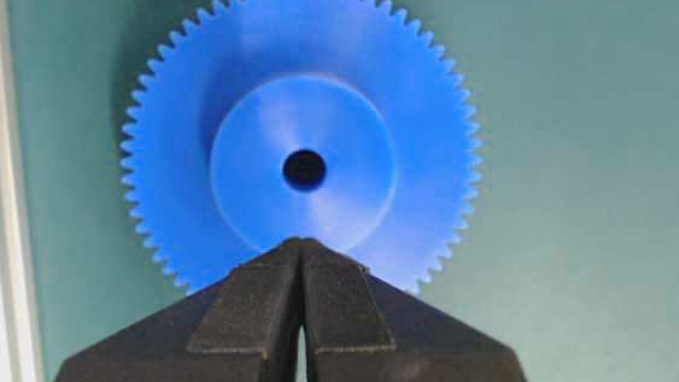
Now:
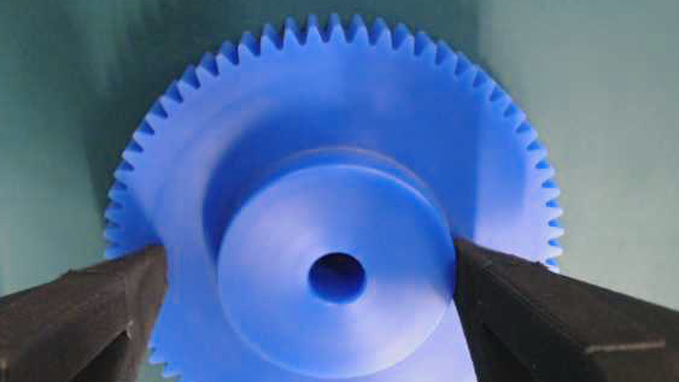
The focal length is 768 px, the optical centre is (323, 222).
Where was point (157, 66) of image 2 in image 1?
[167, 21]
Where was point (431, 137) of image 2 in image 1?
[374, 64]
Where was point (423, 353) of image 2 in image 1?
[377, 248]
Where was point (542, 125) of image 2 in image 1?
[461, 68]
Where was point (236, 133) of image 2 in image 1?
[227, 60]
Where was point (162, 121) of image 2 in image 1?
[170, 51]
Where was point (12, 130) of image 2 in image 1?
[52, 72]
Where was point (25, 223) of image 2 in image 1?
[57, 150]
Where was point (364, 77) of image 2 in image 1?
[323, 17]
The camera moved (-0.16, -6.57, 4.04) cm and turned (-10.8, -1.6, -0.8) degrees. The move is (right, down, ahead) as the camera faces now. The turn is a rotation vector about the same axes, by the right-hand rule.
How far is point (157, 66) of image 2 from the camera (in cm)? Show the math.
Match in image 1: (167, 21)
Lens distortion: small
With the camera's turn undone = (167, 21) rotated by (10.8, 1.6, 0.8) degrees = (183, -144)
Disparity in y = -144 - 66 = -210 px
Pixels from centre = -144 - 222 = -366 px
Depth = (focal length * move down - pixels from centre * move ahead) / disparity = (768 * (-6.57) - (-366) * 4.04) / (-210) = (-5045.76 - (-1478.64)) / (-210) = -3567.12 / (-210) = 17.0 cm
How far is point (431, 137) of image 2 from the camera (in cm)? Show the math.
Match in image 1: (374, 64)
Lens distortion: small
With the camera's turn undone = (374, 64) rotated by (10.8, 1.6, 0.8) degrees = (403, -95)
Disparity in y = -95 - 137 = -232 px
Pixels from centre = -95 - 222 = -317 px
Depth = (focal length * move down - pixels from centre * move ahead) / disparity = (768 * (-6.57) - (-317) * 4.04) / (-232) = (-5045.76 - (-1280.68)) / (-232) = -3765.08 / (-232) = 16.2 cm
